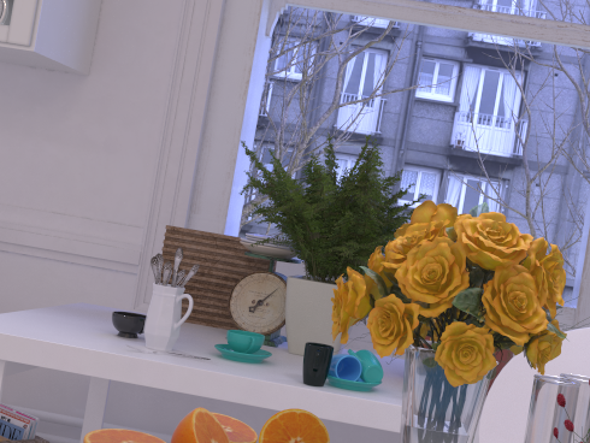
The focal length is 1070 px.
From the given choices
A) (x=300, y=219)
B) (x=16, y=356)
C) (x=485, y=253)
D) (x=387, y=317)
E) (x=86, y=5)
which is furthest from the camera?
(x=86, y=5)

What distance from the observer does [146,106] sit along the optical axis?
311 centimetres

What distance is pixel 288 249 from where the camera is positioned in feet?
8.40

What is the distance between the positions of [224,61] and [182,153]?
293mm

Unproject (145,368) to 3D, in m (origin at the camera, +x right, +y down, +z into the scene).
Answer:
(-0.28, 0.28, 2.04)

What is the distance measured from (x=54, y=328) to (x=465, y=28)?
151 centimetres

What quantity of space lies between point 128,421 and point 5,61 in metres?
1.10

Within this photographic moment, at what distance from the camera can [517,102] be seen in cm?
621

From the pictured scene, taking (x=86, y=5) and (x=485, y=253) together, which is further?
(x=86, y=5)

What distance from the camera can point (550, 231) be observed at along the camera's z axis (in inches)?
243

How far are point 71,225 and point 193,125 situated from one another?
1.49 ft

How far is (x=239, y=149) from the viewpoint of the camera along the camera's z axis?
3106mm

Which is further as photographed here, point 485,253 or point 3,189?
point 3,189

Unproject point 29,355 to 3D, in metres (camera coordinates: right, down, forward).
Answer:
(-0.50, 0.26, 2.08)

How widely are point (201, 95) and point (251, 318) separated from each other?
0.80m

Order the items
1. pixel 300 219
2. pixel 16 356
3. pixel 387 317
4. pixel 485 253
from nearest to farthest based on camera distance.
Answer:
pixel 485 253 < pixel 387 317 < pixel 16 356 < pixel 300 219

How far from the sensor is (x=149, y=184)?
310 centimetres

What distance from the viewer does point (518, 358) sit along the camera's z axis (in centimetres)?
176

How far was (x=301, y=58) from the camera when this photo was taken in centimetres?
644

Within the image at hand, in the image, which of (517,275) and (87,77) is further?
(87,77)

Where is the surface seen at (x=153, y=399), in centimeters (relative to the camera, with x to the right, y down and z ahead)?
(-40, 51, 309)

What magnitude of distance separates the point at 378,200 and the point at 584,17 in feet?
3.51

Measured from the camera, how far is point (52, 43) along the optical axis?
9.38 feet
